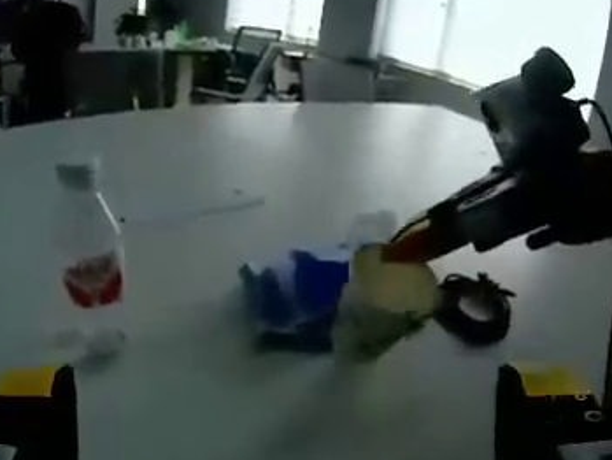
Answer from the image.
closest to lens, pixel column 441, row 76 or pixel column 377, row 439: pixel column 377, row 439
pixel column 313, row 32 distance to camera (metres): 3.30
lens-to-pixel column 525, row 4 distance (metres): 1.75
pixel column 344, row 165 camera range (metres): 0.71
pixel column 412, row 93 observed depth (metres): 2.63
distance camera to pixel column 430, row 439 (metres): 0.26
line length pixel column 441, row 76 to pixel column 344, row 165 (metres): 2.16
